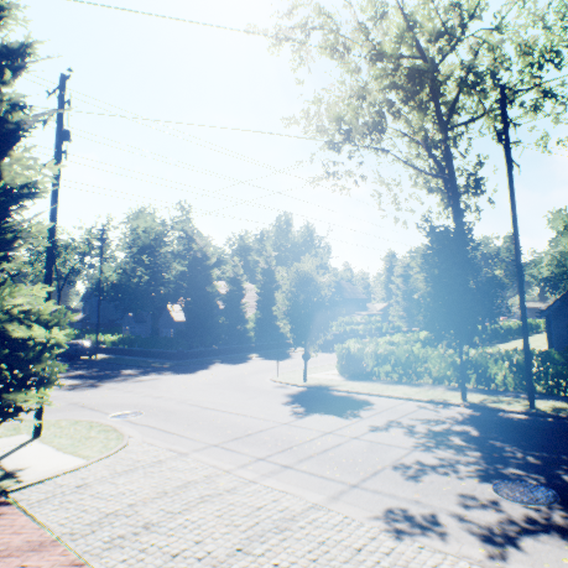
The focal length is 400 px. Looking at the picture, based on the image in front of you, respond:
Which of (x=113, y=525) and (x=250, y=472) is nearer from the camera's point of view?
(x=113, y=525)

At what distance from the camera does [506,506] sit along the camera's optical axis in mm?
6988

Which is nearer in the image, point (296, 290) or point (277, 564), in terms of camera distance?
point (277, 564)

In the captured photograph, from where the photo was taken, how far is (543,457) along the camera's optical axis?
915cm

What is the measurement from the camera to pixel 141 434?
12.8 metres

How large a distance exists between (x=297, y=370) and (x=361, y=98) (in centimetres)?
1670

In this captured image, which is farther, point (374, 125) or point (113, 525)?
point (374, 125)

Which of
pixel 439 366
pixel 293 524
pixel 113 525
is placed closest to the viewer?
pixel 293 524

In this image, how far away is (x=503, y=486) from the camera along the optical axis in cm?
775

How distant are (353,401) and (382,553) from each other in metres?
10.4

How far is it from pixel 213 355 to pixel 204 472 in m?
26.8

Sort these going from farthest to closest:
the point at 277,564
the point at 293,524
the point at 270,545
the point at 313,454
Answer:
the point at 313,454, the point at 293,524, the point at 270,545, the point at 277,564

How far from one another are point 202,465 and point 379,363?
12.6 m

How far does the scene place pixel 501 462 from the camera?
29.5ft

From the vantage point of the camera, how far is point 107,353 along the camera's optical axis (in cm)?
4237

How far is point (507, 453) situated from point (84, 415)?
1423 centimetres

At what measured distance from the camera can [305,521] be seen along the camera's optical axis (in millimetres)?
6912

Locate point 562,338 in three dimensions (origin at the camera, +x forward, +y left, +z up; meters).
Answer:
(22.20, -16.51, -3.20)

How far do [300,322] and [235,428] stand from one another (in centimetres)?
800

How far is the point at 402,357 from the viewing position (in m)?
20.4

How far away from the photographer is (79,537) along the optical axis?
277 inches

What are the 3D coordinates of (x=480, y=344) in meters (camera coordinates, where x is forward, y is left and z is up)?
(40.05, -20.66, -6.27)

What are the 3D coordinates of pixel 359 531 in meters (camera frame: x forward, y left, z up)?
(6.52, -1.24, -3.94)
